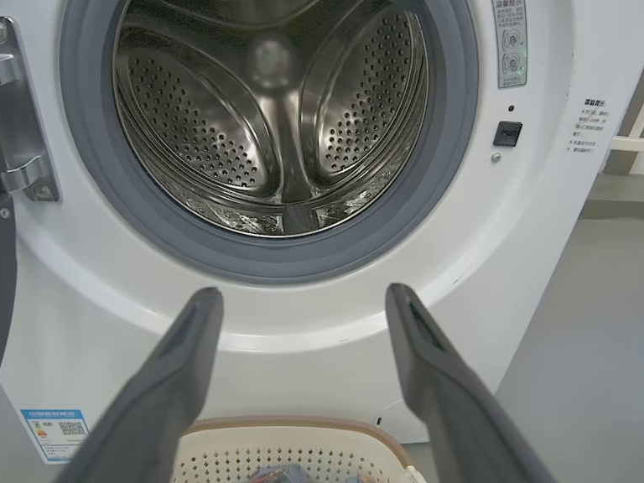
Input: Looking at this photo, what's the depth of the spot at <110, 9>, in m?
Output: Estimated at 0.261 meters.
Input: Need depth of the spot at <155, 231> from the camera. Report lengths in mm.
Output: Somewhere near 353 millimeters.
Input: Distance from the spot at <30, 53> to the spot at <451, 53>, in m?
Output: Close to 0.299 meters.
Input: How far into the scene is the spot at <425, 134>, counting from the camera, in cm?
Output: Approximately 36.3 centimeters.
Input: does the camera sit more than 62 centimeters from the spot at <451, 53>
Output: nope
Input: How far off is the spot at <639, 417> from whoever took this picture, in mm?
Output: 663 millimeters from the camera.
